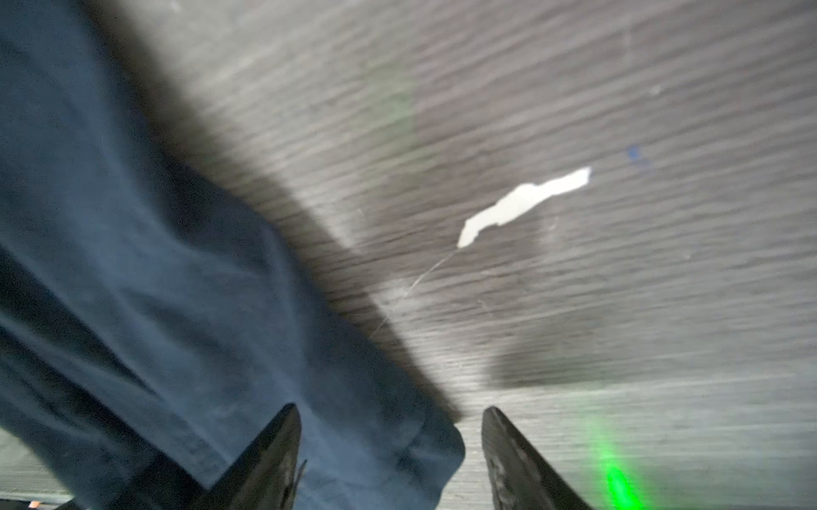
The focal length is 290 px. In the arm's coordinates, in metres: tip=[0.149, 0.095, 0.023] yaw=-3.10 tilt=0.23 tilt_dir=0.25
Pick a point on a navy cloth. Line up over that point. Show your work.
Navy cloth: at (168, 324)
Going straight down, the gripper lands at: (396, 393)
Offset right in the image ≈ -0.073 m
Offset up in the image ≈ 0.027 m
Image right, in the arm's axes = (cos(yaw), sin(yaw)) = (cos(-3.10), sin(-3.10)) = (-0.999, -0.042)
Image up, in the arm's axes = (-sin(yaw), cos(yaw)) = (0.042, -0.999)
Move = offset right × image right + offset up × image up = -0.073 × (-0.999, -0.042) + 0.027 × (0.042, -0.999) = (0.074, -0.024) m
Target = tip + move = (0.149, 0.095) + (0.074, -0.024) = (0.223, 0.071) m
Distance to move = √(0.074² + (-0.024)²) = 0.078 m
Lined up already (within 0.02 m)? 0.078 ≥ 0.02, so no
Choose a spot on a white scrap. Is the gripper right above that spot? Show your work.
White scrap: at (529, 195)
Going straight down, the gripper lands at: (396, 393)
Offset right in the image ≈ 0.031 m
Offset up in the image ≈ 0.068 m
Image right, in the arm's axes = (cos(yaw), sin(yaw)) = (cos(-3.10), sin(-3.10)) = (-0.999, -0.042)
Image up, in the arm's axes = (-sin(yaw), cos(yaw)) = (0.042, -0.999)
Move = offset right × image right + offset up × image up = 0.031 × (-0.999, -0.042) + 0.068 × (0.042, -0.999) = (-0.028, -0.069) m
Target = tip + move = (0.149, 0.095) + (-0.028, -0.069) = (0.121, 0.026) m
Distance to move = √((-0.028)² + (-0.069)²) = 0.074 m
Lined up (within 0.02 m)? 0.074 ≥ 0.02, so no
